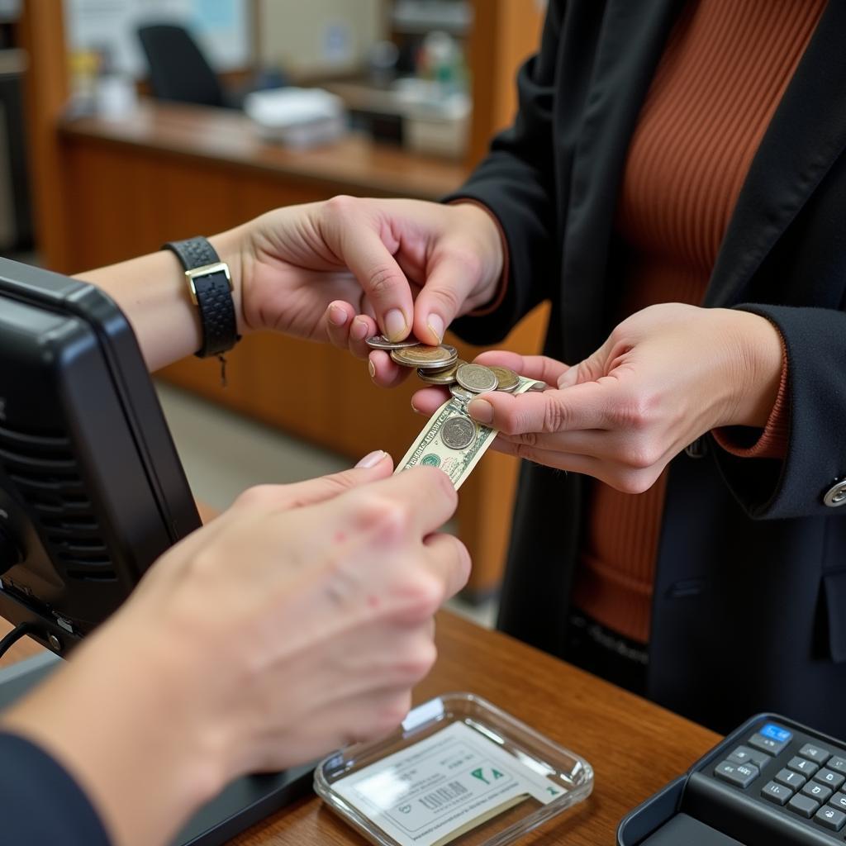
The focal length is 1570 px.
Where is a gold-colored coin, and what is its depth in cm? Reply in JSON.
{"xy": [425, 356], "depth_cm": 71.7}
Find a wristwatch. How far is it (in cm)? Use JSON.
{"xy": [209, 293], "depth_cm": 76.6}
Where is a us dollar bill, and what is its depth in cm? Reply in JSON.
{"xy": [453, 441], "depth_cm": 69.6}
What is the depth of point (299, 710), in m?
0.518
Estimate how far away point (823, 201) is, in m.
0.704
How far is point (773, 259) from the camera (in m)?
0.729
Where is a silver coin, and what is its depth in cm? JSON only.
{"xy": [390, 344], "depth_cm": 73.0}
